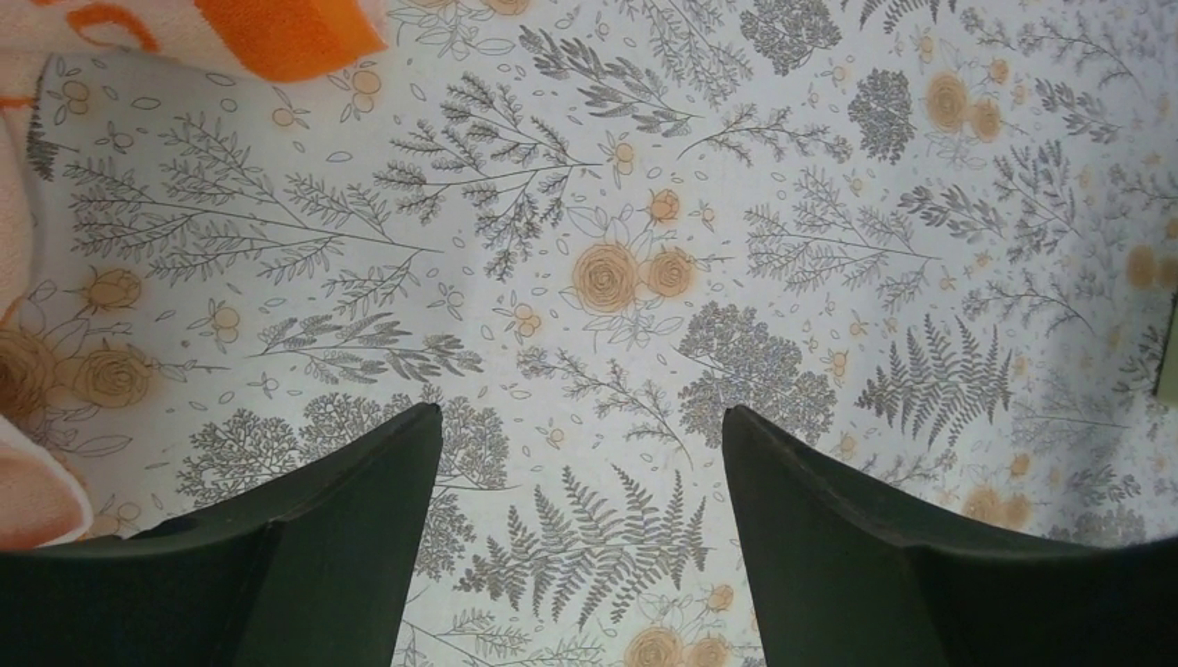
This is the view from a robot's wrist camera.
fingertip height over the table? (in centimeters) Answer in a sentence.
The drop is 18.0 cm.
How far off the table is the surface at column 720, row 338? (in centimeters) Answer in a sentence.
Its height is 0.0 cm.
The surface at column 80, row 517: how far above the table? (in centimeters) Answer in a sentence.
It's 5.0 cm up.
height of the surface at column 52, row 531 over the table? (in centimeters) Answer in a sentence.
It's 5.1 cm up.
